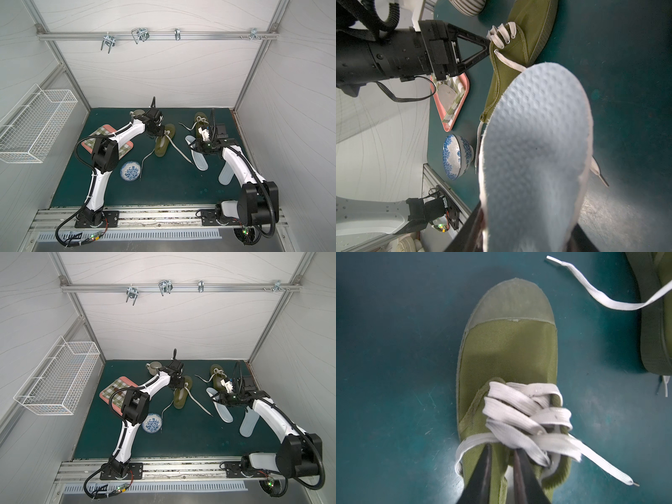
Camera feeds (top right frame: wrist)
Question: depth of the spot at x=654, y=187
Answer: 15.0 centimeters.

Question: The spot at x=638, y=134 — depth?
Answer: 16.3 centimeters.

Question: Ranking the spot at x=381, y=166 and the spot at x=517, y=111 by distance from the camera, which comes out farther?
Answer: The spot at x=381, y=166.

